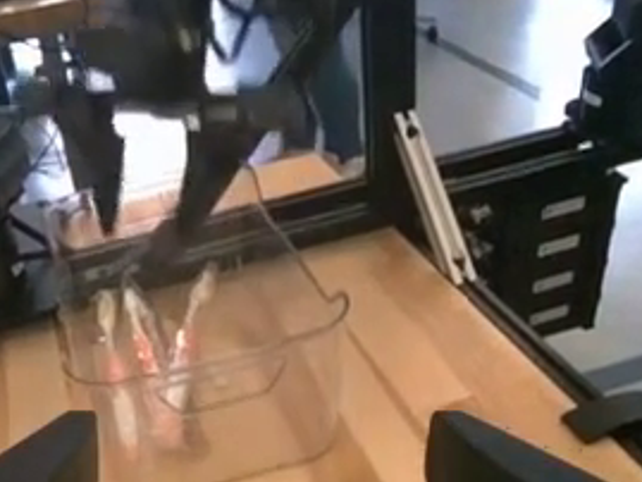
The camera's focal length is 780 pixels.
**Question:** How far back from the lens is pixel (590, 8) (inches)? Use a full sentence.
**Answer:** Along the camera's viewing axis, pixel (590, 8) is 151.7in out.

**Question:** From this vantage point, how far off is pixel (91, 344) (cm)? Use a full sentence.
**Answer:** Seen from the camera, pixel (91, 344) lies at a depth of 59.3cm.

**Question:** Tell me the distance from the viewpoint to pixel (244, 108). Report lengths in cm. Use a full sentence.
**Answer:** Along the camera's viewing axis, pixel (244, 108) is 45.9cm out.

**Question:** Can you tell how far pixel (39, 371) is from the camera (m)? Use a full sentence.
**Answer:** The estimated depth of pixel (39, 371) from the camera is 0.575m.

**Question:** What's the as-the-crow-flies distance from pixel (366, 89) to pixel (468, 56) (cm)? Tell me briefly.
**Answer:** Straight-line distance, pixel (366, 89) to pixel (468, 56): 292.4cm.

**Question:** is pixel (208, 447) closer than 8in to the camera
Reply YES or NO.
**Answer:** NO

